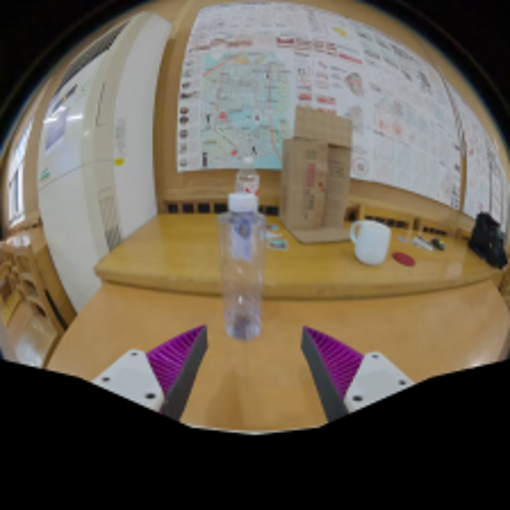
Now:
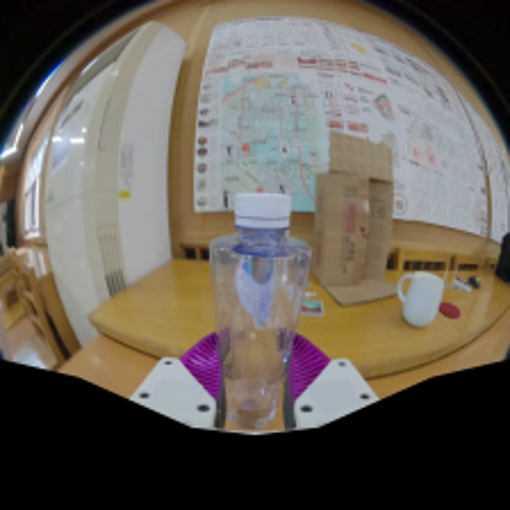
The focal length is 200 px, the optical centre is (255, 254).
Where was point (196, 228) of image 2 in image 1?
[178, 186]
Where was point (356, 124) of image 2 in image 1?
[324, 97]
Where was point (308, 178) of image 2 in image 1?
[277, 142]
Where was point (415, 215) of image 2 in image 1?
[376, 177]
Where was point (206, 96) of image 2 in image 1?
[188, 71]
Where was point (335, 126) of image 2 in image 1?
[305, 98]
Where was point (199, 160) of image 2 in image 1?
[181, 127]
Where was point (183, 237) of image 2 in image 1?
[166, 195]
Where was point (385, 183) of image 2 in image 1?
[344, 148]
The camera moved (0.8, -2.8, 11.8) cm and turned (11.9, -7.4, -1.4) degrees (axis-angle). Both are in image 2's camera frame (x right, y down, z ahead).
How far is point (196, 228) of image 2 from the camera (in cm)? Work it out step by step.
Same point in image 1: (178, 186)
Lens distortion: too large to triangulate
Depth by eye ≈ 76.4 cm
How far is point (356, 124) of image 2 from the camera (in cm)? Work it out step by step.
Same point in image 1: (324, 97)
Lens distortion: too large to triangulate
Depth by eye ≈ 54.1 cm
